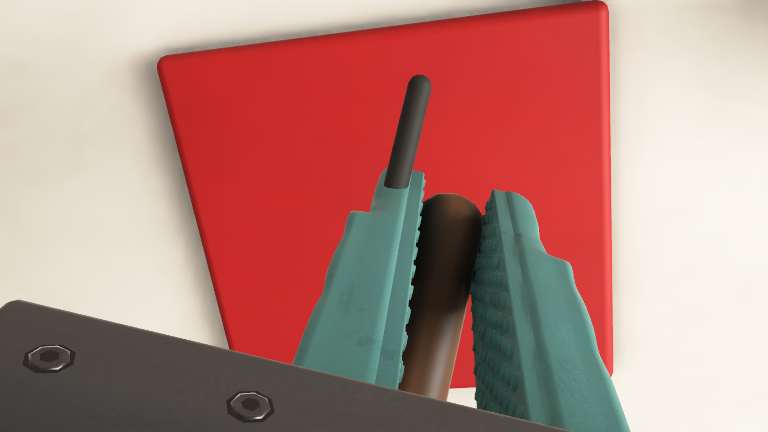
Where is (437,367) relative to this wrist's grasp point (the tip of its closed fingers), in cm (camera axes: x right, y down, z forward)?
(-0.4, 3.6, -2.1)

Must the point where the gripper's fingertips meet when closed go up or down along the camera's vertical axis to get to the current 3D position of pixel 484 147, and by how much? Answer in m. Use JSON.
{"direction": "up", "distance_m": 0.029}

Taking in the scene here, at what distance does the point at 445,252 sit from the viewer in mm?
168

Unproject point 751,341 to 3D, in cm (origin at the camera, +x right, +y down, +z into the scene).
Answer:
(16.6, 5.7, 30.6)

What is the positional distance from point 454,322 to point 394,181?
3.8 cm

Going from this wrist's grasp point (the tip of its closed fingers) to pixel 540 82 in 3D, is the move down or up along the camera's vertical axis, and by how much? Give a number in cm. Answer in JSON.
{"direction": "up", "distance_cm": 5.3}

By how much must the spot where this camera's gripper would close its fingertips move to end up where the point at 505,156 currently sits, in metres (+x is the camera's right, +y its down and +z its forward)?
(0.032, -0.025, 0.089)

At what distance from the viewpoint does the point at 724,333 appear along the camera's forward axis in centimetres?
30.6

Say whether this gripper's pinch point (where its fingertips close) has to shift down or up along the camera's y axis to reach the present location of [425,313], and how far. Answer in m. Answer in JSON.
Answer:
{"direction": "down", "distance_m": 0.023}

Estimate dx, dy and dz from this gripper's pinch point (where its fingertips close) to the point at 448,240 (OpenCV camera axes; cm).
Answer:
(-0.1, 0.5, -1.7)

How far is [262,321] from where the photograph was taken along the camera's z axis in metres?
0.32

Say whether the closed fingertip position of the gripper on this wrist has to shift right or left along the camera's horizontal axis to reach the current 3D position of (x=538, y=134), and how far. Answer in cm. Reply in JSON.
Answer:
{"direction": "right", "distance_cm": 4.4}

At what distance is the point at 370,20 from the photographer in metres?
0.27

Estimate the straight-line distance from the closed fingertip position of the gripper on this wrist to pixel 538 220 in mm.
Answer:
109

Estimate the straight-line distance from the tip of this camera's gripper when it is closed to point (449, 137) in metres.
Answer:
0.10

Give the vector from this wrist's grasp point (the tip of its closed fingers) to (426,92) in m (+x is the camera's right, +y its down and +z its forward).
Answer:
(-0.007, -0.032, -0.017)

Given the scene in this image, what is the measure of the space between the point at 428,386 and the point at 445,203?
0.148 ft

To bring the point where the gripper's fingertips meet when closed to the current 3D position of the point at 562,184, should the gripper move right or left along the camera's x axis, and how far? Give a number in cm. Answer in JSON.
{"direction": "right", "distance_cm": 5.5}

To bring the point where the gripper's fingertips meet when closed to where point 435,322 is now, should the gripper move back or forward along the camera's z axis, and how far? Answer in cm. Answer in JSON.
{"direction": "back", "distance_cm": 2.0}
